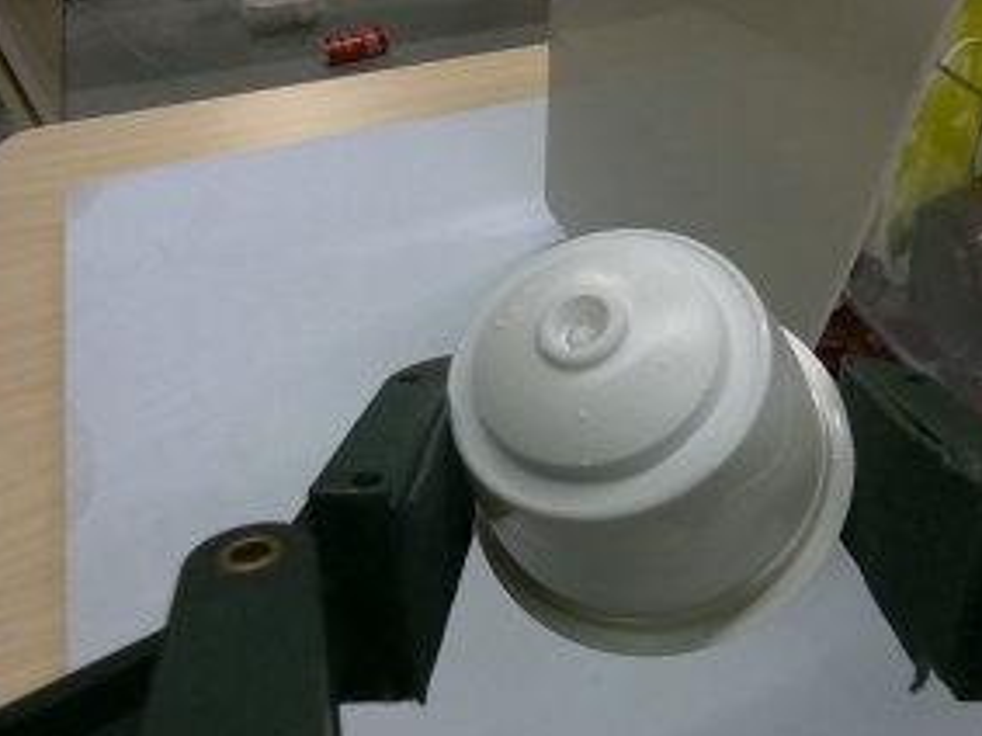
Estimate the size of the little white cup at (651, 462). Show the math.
True size ~ 4.9 cm
Opposite edges: (500, 289), (776, 606)
Apparent size = sqrt((776 - 500)**2 + (606 - 289)**2) = 420 px
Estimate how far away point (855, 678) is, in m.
0.222
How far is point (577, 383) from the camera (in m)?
0.078
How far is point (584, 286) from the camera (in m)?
0.083
